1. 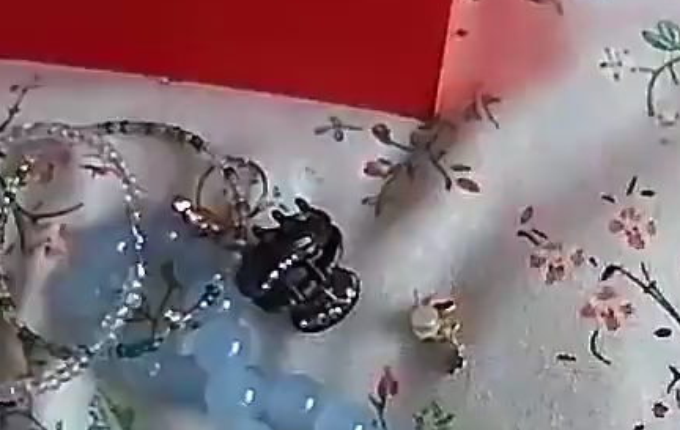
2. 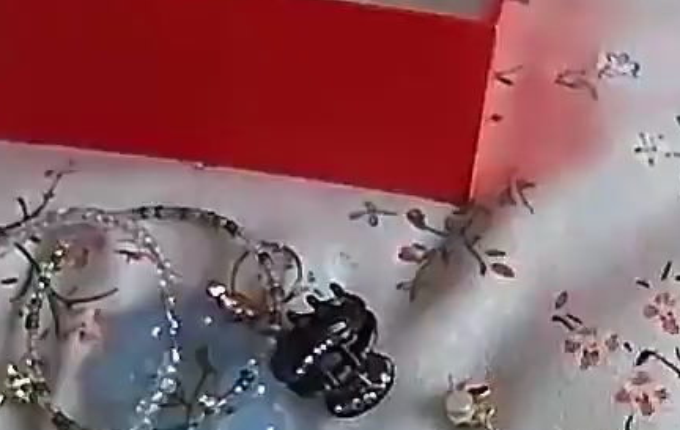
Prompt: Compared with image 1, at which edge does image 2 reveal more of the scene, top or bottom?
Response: top

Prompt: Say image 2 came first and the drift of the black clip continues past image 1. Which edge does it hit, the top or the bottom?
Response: the top

